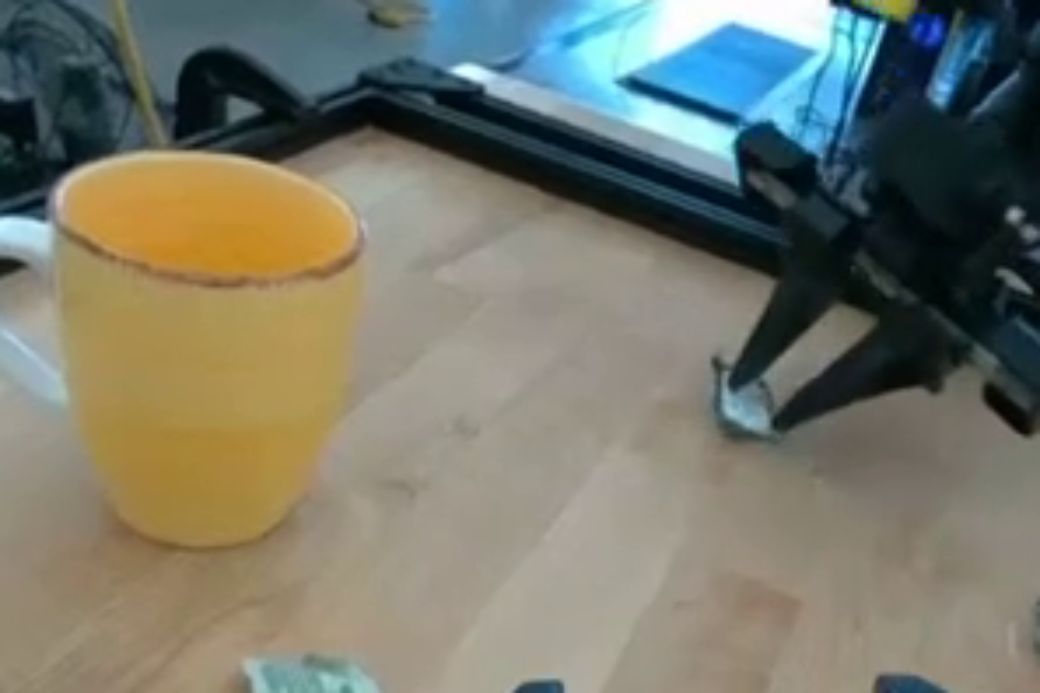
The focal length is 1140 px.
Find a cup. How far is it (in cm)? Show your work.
Location: (183, 299)
Edges: (70, 173), (316, 455)
Size in pixels = sqrt((316 - 70)^2 + (455 - 173)^2) = 374 px
Physical size: about 10.6 cm
Distance from the camera = focal length * physical size / size in pixels = 1140 * 10.6 / 374 = 32.3 cm
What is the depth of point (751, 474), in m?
0.48
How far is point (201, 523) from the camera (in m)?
0.35
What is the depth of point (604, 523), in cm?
42.8
